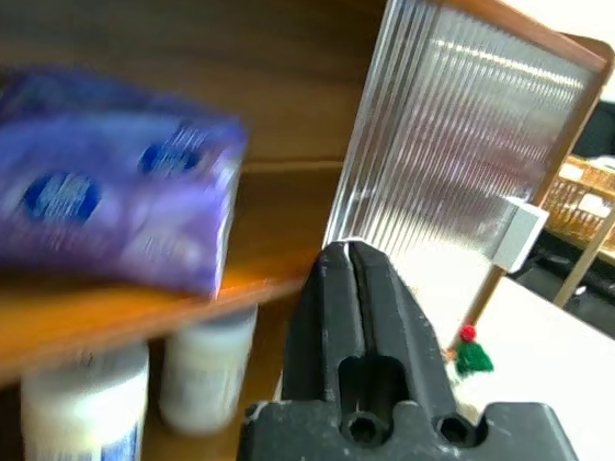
which of the box at [100, 202] and the bottles at [204, 364] does the camera see from farther away
Answer: The bottles.
Say how far the box at [100, 202] is from point [520, 411].
Answer: 14.5 cm.
The toy at [469, 355] is how far from the camera?
Answer: 32.8 cm.
